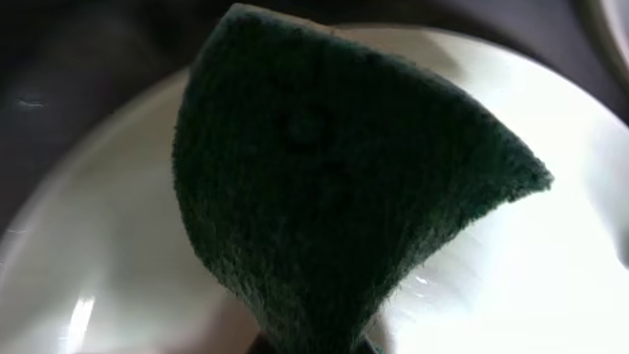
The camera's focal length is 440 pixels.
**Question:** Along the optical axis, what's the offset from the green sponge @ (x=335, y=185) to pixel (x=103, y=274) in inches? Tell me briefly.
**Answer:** The gap is 1.6 inches.

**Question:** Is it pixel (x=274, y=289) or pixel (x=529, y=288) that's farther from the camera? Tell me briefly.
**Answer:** Pixel (x=529, y=288) lies farther out.

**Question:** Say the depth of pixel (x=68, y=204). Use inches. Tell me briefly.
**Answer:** That's 4.3 inches.

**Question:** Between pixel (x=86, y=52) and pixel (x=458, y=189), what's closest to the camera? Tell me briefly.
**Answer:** Looks like pixel (x=458, y=189).

